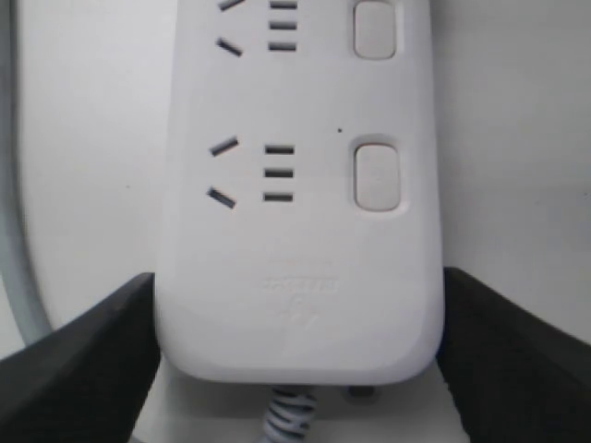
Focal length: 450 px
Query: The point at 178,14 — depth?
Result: 126 millimetres
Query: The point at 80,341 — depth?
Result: 83 millimetres
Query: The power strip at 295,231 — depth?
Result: 107 millimetres
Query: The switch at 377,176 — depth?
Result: 112 millimetres
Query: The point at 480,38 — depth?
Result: 160 millimetres
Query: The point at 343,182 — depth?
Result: 111 millimetres
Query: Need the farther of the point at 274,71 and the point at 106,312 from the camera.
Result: the point at 274,71
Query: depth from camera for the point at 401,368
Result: 101 millimetres
